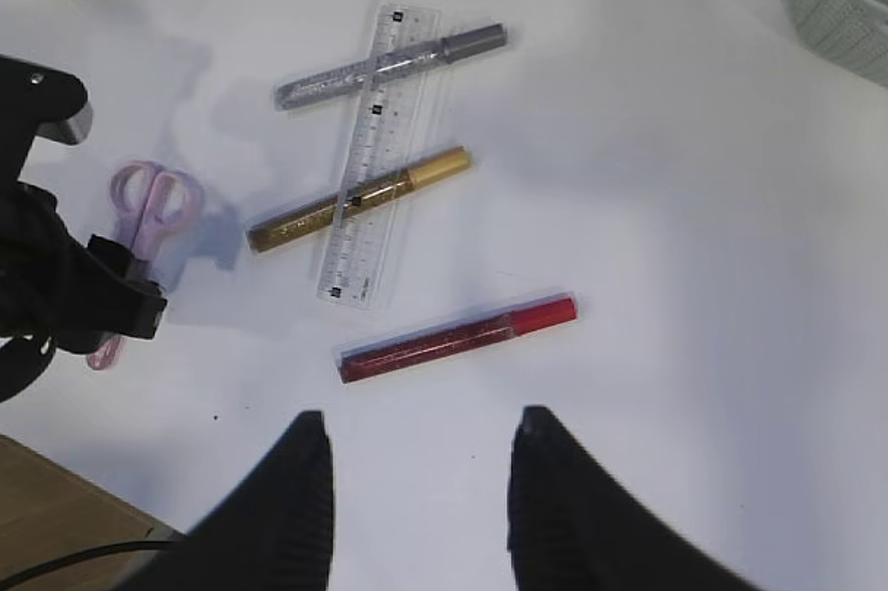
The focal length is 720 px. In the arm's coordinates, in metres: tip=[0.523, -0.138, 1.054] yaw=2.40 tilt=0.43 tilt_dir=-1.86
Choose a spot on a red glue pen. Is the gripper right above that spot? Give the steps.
Red glue pen: at (457, 336)
Where the gripper would land: (505, 306)
Error right in the picture ≈ -0.024 m
Error up in the picture ≈ -0.015 m
Picture right, in the arm's axes = (cos(yaw), sin(yaw)) = (cos(2.40), sin(2.40)) = (-0.737, 0.675)
Picture up, in the arm's axes = (-sin(yaw), cos(yaw)) = (-0.675, -0.737)
Move = error right × picture right + error up × picture up = -0.024 × (-0.737, 0.675) + (-0.015) × (-0.675, -0.737) = (0.028, -0.005) m
New position = tip + move = (0.523, -0.138) + (0.028, -0.005) = (0.551, -0.143) m
Length of the move = √(0.028² + (-0.005)²) = 0.028 m
Lined up (within 0.02 m)? 0.028 ≥ 0.02, so no
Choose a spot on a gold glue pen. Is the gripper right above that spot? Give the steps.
Gold glue pen: at (355, 199)
Where the gripper would land: (505, 306)
Error right in the picture ≈ -0.080 m
Error up in the picture ≈ 0.058 m
Picture right, in the arm's axes = (cos(yaw), sin(yaw)) = (cos(2.40), sin(2.40)) = (-0.737, 0.675)
Picture up, in the arm's axes = (-sin(yaw), cos(yaw)) = (-0.675, -0.737)
Move = error right × picture right + error up × picture up = -0.080 × (-0.737, 0.675) + 0.058 × (-0.675, -0.737) = (0.020, -0.097) m
New position = tip + move = (0.523, -0.138) + (0.020, -0.097) = (0.543, -0.235) m
Length of the move = √(0.020² + (-0.097)²) = 0.099 m
Lined up (within 0.02 m)? 0.099 ≥ 0.02, so no
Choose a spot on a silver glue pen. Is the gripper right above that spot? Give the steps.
Silver glue pen: at (393, 63)
Where the gripper would land: (505, 306)
Error right in the picture ≈ -0.061 m
Error up in the picture ≈ 0.130 m
Picture right, in the arm's axes = (cos(yaw), sin(yaw)) = (cos(2.40), sin(2.40)) = (-0.737, 0.675)
Picture up, in the arm's axes = (-sin(yaw), cos(yaw)) = (-0.675, -0.737)
Move = error right × picture right + error up × picture up = -0.061 × (-0.737, 0.675) + 0.130 × (-0.675, -0.737) = (-0.043, -0.137) m
New position = tip + move = (0.523, -0.138) + (-0.043, -0.137) = (0.480, -0.275) m
Length of the move = √((-0.043)² + (-0.137)²) = 0.144 m
Lined up (within 0.02 m)? 0.144 ≥ 0.02, so no
